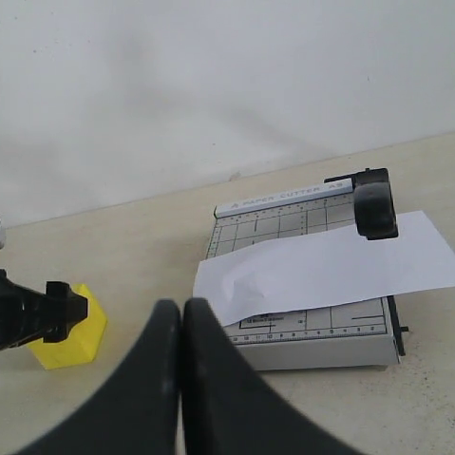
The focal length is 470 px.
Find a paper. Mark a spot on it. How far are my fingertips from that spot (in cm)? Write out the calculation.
Where the fingertips would meet: pixel (181, 331), depth ≈ 12.0 cm
Paper: pixel (333, 267), depth ≈ 42.5 cm
Forward = object depth - fingertip depth = 42.5 - 12.0 = 30.5 cm
Right of the fingertips ≈ 13.6 cm
Down from the fingertips ≈ 2.2 cm
Total distance = sqrt(forward^2 + right^2 + down^2) = sqrt(30.5^2 + 13.6^2 + 2.2^2) = 33.5 cm
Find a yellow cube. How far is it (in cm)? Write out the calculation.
Pixel: (78, 350)
Edge pixels: (46, 369), (98, 305)
Span in the image = sqrt((98 - 46)^2 + (369 - 305)^2) = 82 px
Physical span ≈ 8.8 cm
Distance from the camera = focal length * physical span / span in the image = 470 * 8.8 / 82 = 50.4 cm
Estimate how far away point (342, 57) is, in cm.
58.8
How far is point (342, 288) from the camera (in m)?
0.40
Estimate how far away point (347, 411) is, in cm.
35.0
